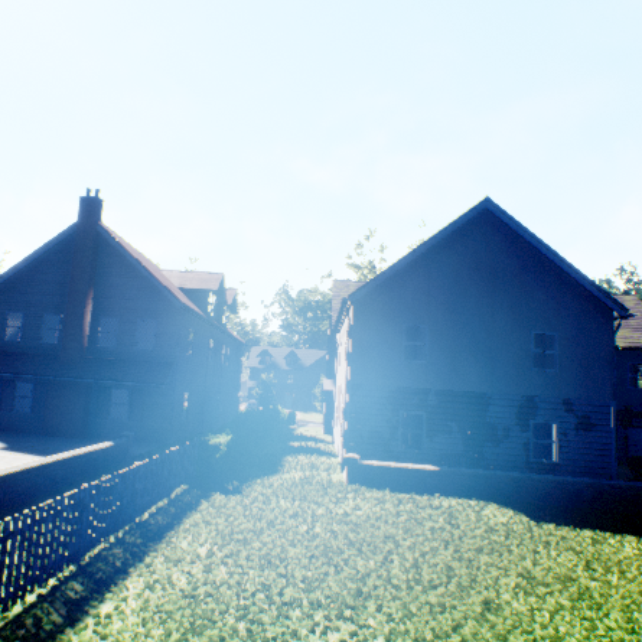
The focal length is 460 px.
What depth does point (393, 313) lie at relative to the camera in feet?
63.3

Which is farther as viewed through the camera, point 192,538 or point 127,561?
point 192,538

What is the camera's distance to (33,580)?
611 cm

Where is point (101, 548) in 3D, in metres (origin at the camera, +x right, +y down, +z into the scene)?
(-4.03, 4.19, 8.02)

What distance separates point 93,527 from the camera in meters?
7.81

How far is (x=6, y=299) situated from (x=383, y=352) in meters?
19.3

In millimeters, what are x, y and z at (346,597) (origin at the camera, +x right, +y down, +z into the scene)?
(381, 4295, 7082)

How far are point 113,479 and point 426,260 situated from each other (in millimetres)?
14923

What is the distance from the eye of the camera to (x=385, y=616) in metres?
6.56

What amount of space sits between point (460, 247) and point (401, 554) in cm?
1362

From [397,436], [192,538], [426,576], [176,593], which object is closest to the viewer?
[176,593]

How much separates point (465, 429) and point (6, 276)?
23.0m

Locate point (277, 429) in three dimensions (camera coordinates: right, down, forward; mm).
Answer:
(-3336, 8171, 34213)

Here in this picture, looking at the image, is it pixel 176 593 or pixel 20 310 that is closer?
pixel 176 593

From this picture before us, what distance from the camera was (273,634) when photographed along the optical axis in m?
5.90

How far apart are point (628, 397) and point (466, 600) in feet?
87.2

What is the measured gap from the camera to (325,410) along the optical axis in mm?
32488

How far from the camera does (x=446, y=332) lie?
19.2 meters

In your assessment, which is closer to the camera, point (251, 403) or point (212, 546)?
point (212, 546)

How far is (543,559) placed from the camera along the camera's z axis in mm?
10048

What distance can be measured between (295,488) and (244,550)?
20.2 ft

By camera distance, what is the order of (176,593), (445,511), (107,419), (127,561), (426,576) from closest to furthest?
(176,593) < (127,561) < (426,576) < (445,511) < (107,419)

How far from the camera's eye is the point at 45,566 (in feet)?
20.9
